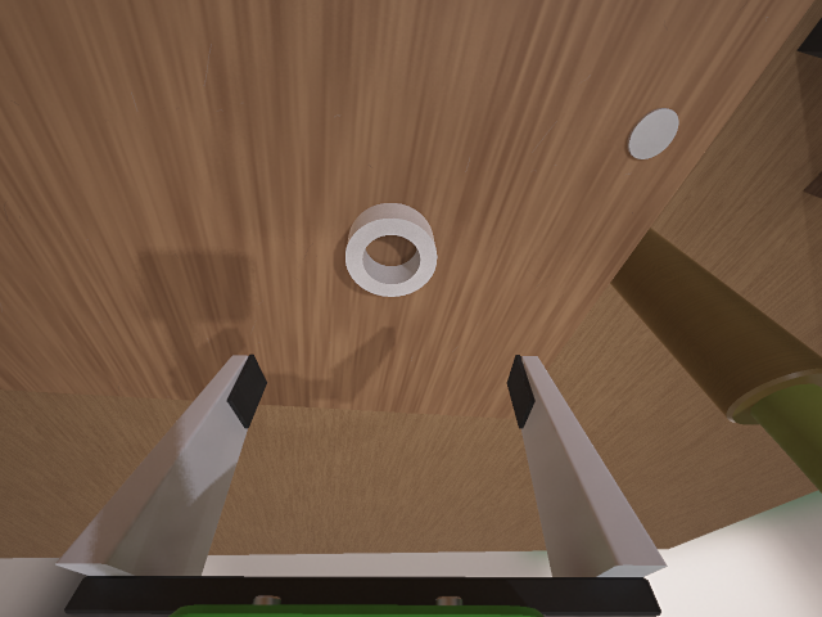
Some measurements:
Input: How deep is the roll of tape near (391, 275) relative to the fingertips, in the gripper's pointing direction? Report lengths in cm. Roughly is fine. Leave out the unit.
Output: 8
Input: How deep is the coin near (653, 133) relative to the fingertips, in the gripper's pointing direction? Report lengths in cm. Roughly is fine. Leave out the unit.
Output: 10
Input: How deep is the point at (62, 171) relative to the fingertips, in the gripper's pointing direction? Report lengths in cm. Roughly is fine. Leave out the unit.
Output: 8
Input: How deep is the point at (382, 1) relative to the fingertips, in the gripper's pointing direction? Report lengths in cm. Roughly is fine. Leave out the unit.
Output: 9
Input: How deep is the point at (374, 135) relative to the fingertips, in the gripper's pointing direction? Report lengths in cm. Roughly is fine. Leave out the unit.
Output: 9
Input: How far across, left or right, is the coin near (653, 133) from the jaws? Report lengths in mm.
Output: 128 to the right
